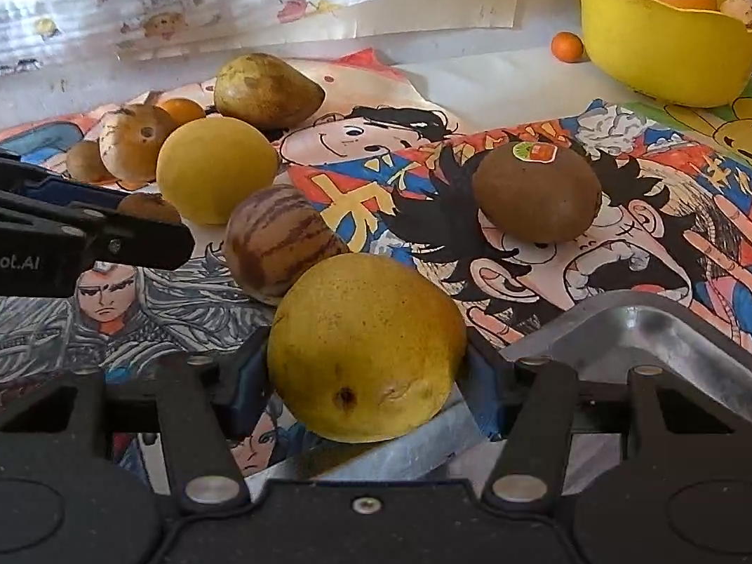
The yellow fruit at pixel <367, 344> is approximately 4.4 cm in width.
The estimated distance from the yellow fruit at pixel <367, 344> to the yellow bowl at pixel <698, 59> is 39.5 cm.
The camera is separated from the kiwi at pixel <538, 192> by 23.3 cm.
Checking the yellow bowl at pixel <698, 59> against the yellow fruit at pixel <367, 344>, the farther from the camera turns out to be the yellow bowl.
